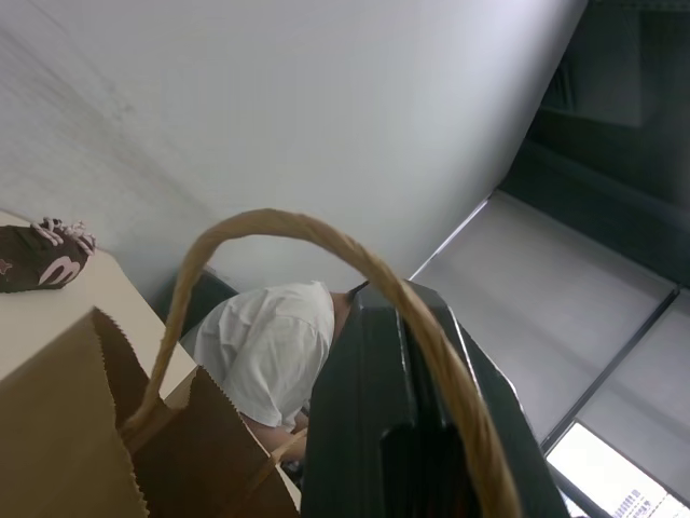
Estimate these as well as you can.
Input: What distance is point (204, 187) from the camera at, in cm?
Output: It's roughly 89.5 centimeters from the lens.
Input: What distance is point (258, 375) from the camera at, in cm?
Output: It's roughly 92.8 centimeters from the lens.
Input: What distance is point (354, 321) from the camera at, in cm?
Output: It's roughly 7.3 centimeters from the lens.
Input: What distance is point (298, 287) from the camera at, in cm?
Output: It's roughly 108.1 centimeters from the lens.
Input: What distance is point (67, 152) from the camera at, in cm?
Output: It's roughly 63.0 centimeters from the lens.
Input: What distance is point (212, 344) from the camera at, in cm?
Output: It's roughly 99.8 centimeters from the lens.
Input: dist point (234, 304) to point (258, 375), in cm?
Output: About 19.7 centimeters.
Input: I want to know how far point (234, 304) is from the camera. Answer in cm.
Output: 103.9 centimeters, roughly.
